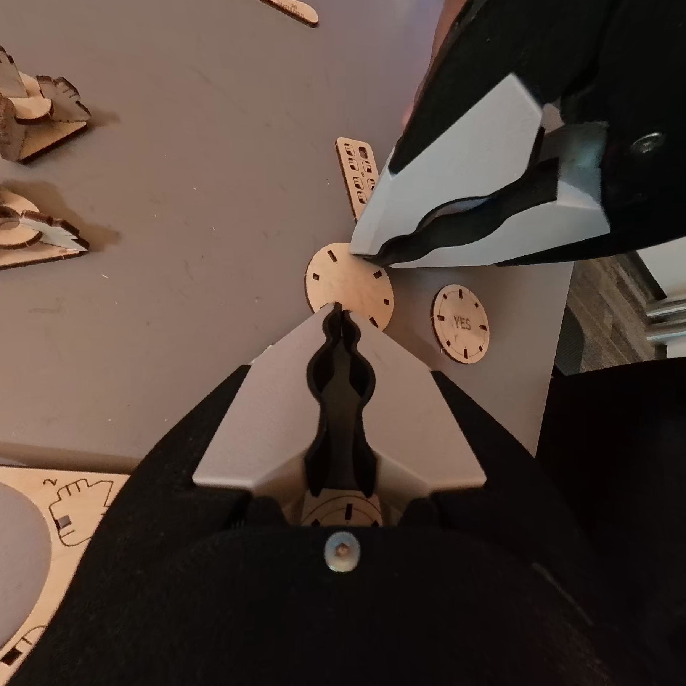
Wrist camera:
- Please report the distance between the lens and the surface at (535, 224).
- 0.102 metres
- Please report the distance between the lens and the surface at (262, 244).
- 0.143 metres
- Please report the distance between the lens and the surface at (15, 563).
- 0.087 metres
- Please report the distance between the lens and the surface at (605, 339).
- 2.019 metres
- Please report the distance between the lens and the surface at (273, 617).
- 0.043 metres
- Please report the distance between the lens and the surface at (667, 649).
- 0.133 metres
